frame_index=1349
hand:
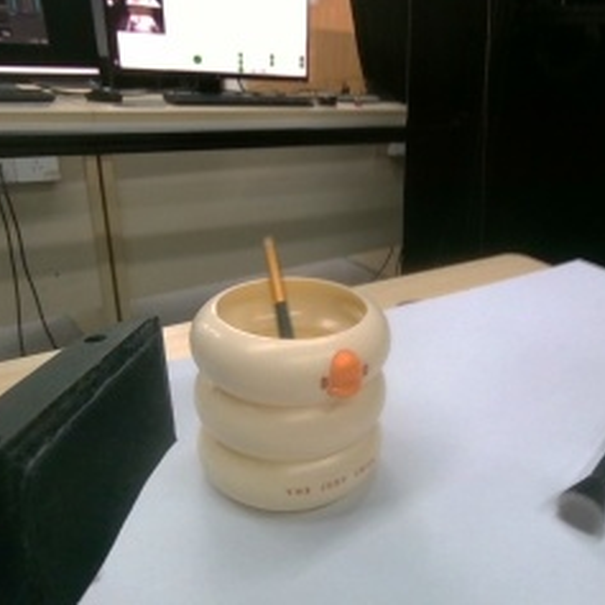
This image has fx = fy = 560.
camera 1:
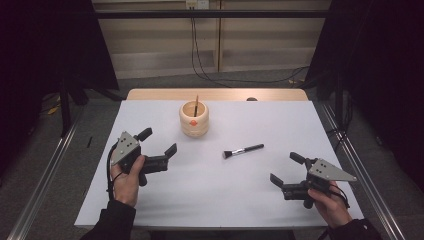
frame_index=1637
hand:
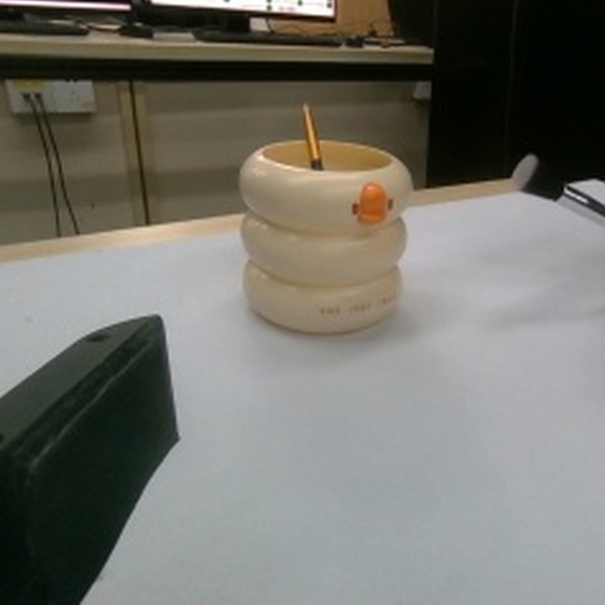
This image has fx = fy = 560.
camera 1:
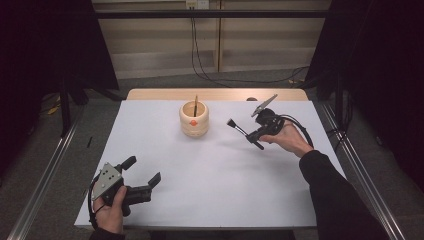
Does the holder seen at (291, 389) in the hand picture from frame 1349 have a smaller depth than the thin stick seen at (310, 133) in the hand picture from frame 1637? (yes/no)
yes
